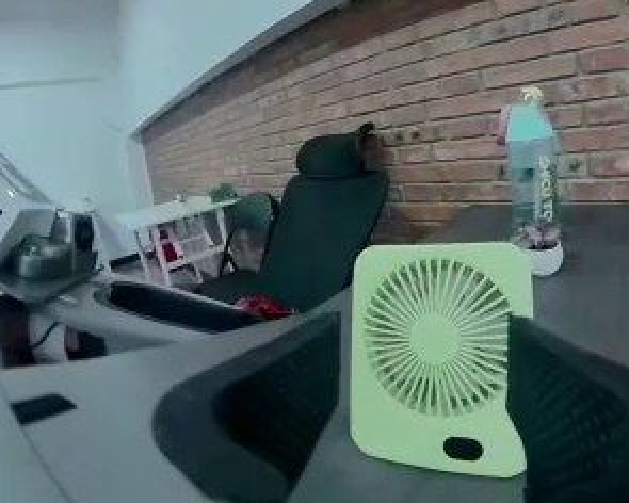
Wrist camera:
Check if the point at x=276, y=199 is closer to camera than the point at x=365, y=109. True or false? False.
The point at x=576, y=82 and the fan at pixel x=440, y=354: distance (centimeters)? Roughly 67.4 cm.
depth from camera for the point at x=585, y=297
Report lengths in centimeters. Roughly 30.9 cm.
